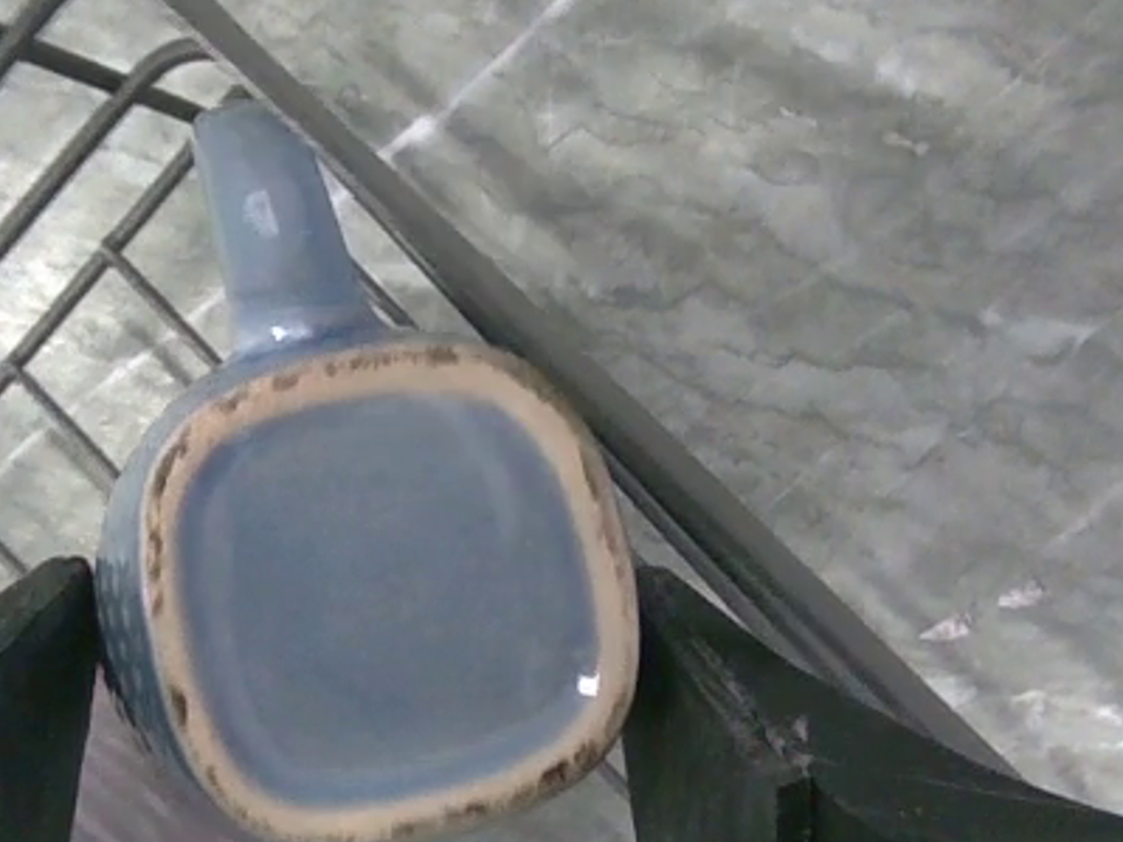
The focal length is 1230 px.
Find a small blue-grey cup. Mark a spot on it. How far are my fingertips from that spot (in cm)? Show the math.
Where the fingertips would meet: at (366, 593), depth ≈ 14.9 cm
Small blue-grey cup: at (370, 612), depth ≈ 11.1 cm
Ahead = object depth − fingertip depth = 11.1 − 14.9 = -3.8 cm
Right of the fingertips ≈ 0.2 cm
Down from the fingertips ≈ -0.3 cm
Straight-line distance = √(ahead² + right² + down²) = √((-3.8)² + 0.2² + (-0.3)²) = 3.8 cm
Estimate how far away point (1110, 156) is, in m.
0.192
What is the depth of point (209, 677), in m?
0.108
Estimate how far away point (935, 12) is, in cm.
19.4
